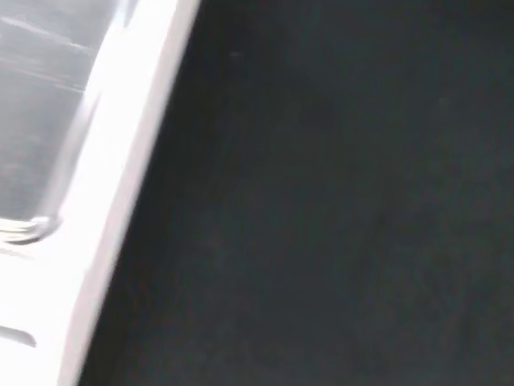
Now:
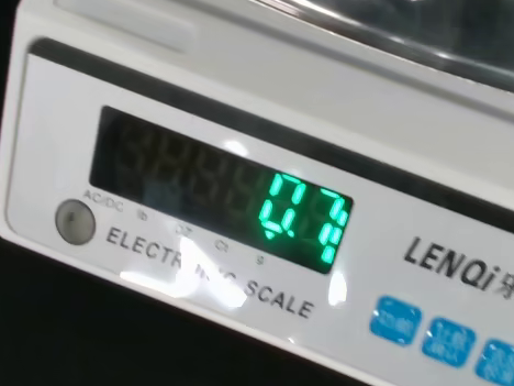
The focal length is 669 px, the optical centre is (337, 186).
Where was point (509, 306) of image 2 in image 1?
out of view
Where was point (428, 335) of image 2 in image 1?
out of view
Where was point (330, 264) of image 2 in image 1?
out of view
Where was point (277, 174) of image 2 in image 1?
out of view
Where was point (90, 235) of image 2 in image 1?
out of view
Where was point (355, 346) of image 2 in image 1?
out of view
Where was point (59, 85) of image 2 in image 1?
out of view
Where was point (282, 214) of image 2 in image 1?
out of view
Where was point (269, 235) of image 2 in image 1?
out of view
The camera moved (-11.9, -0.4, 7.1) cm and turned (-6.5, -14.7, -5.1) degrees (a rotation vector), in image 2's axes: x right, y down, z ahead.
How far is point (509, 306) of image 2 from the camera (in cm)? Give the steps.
Same point in image 1: out of view, so can't triangulate
Estimated depth ≈ 18.5 cm
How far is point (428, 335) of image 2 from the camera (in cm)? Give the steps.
Same point in image 1: out of view, so can't triangulate
Estimated depth ≈ 19.2 cm
